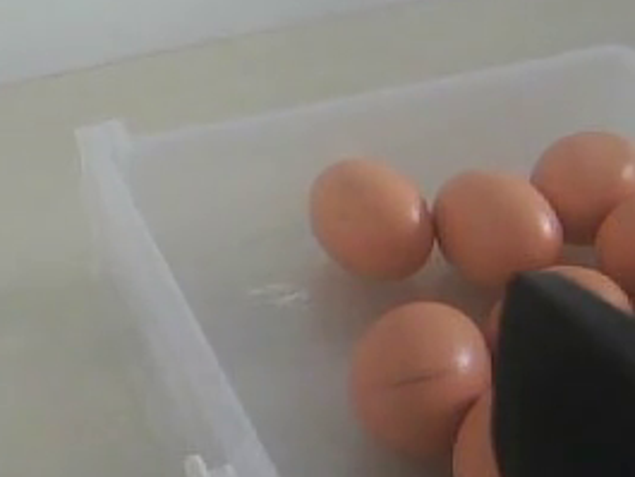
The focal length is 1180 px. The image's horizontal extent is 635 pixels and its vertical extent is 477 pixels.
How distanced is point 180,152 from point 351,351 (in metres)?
0.093

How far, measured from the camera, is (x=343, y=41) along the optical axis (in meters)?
0.673

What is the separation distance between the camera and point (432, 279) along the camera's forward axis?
0.459 metres

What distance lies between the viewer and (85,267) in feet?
1.601

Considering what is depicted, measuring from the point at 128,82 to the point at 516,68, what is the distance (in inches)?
9.30

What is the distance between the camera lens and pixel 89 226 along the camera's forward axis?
0.507 m

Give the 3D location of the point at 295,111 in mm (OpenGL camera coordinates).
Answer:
(-8, 48, -452)

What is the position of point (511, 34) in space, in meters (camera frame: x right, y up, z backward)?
(0.107, 0.113, -0.670)

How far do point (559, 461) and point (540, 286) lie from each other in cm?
1.5

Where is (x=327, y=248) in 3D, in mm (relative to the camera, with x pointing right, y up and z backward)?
(3, -3, -442)

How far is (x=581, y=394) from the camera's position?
0.106 meters

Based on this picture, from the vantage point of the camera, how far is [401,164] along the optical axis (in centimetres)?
48.0

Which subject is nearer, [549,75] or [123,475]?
[123,475]

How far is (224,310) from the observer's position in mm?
455

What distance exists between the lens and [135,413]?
411 mm

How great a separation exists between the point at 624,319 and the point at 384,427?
0.272 metres

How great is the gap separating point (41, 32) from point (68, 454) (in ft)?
0.998

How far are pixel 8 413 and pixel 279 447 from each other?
0.311ft

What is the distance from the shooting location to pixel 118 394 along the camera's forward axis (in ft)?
1.375
